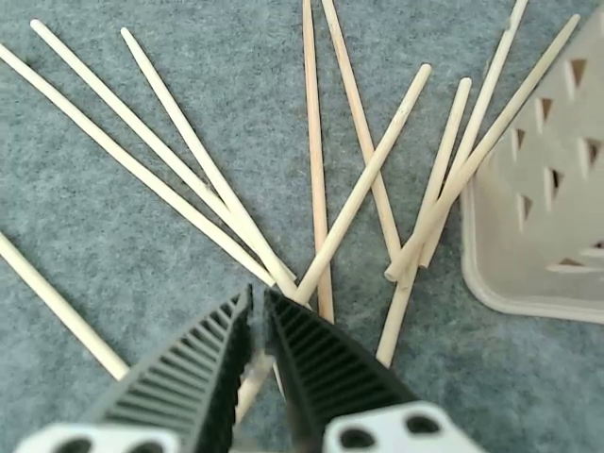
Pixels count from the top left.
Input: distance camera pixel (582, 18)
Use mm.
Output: Around 239 mm.
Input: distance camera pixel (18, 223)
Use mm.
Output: Around 185 mm.
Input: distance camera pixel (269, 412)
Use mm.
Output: Around 160 mm.
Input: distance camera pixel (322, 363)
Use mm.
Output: Around 93 mm.
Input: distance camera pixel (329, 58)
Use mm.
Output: Around 224 mm.
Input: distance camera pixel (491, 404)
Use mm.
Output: Around 162 mm.
